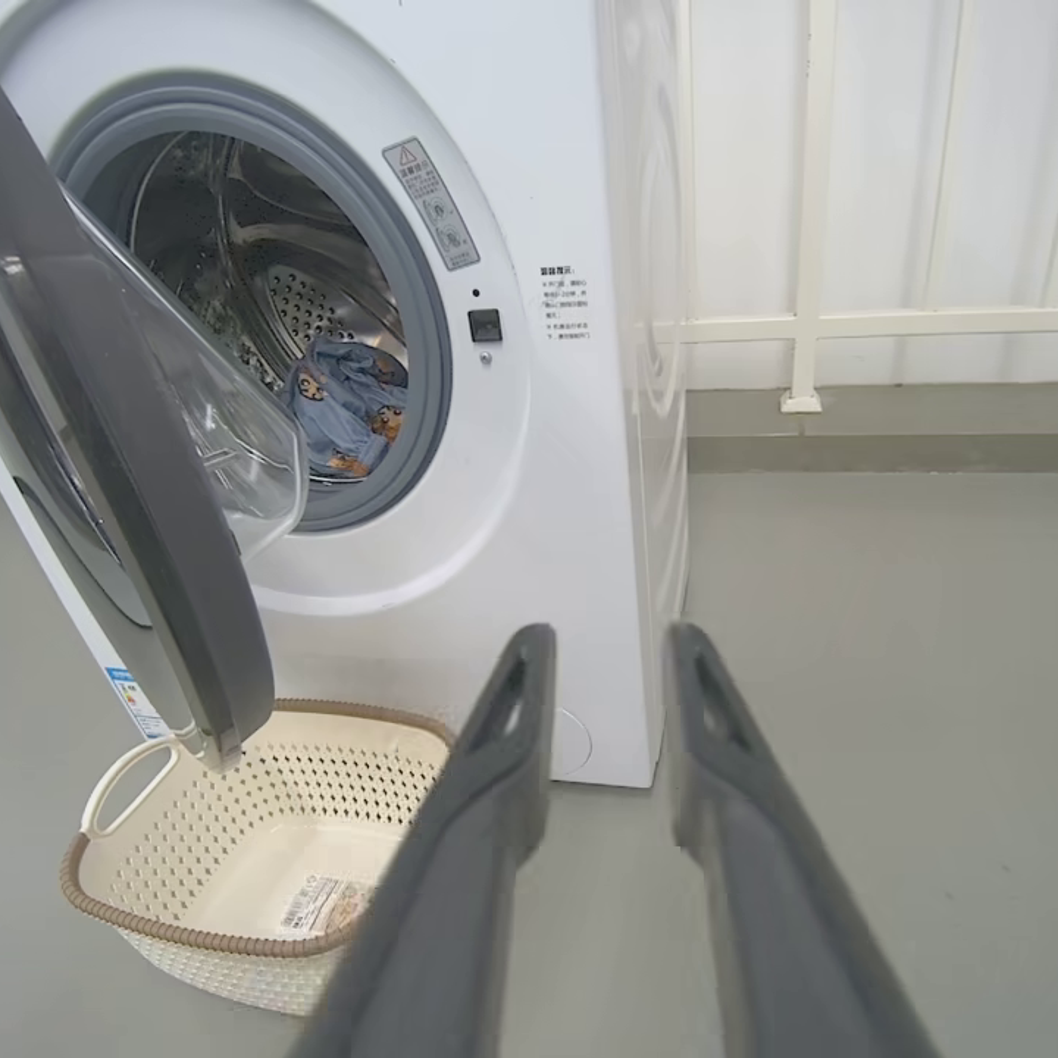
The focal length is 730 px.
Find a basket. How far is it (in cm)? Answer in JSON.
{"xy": [229, 872], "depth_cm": 64.1}
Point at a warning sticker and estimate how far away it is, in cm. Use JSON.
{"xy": [406, 156], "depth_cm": 42.6}
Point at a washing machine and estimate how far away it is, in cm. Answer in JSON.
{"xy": [334, 178], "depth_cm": 44.3}
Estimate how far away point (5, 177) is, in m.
0.202
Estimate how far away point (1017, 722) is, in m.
0.684
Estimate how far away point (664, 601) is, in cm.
69.3
